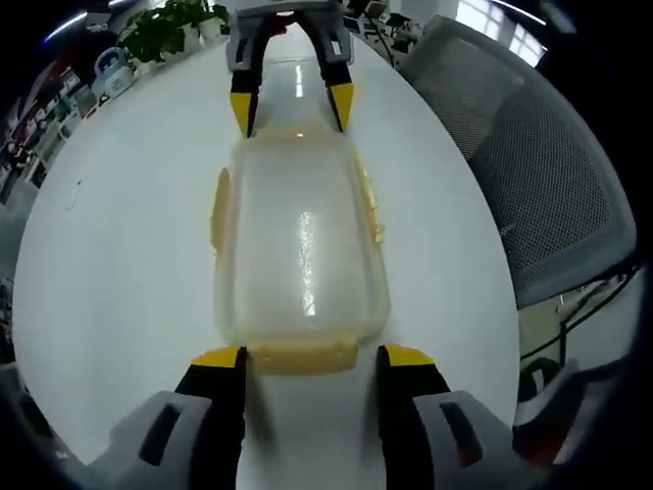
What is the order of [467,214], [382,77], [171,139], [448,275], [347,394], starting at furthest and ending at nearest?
[382,77]
[171,139]
[467,214]
[448,275]
[347,394]

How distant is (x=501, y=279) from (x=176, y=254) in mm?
265

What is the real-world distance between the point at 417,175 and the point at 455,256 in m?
0.078

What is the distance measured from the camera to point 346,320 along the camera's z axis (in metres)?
0.125

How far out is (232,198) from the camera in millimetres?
151

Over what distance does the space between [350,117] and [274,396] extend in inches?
9.95

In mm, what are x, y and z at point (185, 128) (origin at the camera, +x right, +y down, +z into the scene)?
(-170, -149, 201)

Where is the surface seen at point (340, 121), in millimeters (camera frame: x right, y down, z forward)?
(17, -113, 171)

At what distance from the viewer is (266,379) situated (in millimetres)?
109

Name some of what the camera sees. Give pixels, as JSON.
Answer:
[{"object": "grey mesh chair", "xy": [551, 174]}, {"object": "potted plant", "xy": [168, 26]}, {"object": "white table", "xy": [122, 255]}, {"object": "clear plastic food container", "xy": [301, 245]}]

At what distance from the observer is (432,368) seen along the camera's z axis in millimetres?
75

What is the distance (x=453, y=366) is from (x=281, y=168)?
0.648 feet

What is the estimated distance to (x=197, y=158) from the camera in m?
0.176

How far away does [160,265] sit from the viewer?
0.134 meters

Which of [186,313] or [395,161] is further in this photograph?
[395,161]

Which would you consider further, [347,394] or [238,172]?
[238,172]

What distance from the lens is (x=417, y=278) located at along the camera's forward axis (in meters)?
0.135

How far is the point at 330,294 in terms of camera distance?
0.130 metres
